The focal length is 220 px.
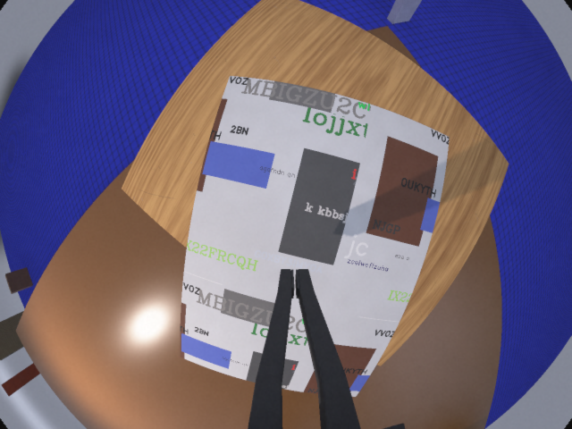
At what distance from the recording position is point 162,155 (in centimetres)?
17.4

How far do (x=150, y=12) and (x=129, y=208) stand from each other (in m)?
1.951

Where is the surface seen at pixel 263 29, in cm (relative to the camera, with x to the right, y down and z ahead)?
(-2.2, -17.9, 15.8)

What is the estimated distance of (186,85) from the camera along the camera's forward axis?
0.167 meters

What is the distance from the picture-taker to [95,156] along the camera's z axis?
1.042 metres

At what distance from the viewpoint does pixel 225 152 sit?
0.170 metres

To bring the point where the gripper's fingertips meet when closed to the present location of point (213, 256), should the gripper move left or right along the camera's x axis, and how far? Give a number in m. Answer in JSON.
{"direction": "left", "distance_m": 0.068}

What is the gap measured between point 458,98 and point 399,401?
145.0cm

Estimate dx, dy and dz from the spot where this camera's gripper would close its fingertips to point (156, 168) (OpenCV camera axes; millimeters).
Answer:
(-125, -84, 29)

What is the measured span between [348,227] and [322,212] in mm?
24

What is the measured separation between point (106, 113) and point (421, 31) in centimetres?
213.5

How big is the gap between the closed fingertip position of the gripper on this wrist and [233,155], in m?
0.105

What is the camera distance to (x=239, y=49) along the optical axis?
0.529 feet

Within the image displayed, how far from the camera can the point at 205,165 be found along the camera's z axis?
0.172 metres

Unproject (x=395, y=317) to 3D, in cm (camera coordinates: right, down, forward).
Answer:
(10.4, 9.8, 17.4)

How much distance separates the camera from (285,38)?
15.8 centimetres

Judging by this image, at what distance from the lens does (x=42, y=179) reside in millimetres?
1108

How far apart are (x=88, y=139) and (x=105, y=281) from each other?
157.5 cm

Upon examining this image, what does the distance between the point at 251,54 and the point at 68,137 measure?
6.548 feet

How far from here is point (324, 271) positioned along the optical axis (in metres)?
0.173

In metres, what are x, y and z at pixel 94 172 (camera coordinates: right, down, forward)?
(-1.289, -0.279, 1.051)

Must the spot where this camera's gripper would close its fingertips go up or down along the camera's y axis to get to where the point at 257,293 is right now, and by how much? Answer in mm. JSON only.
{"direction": "down", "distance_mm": 26}
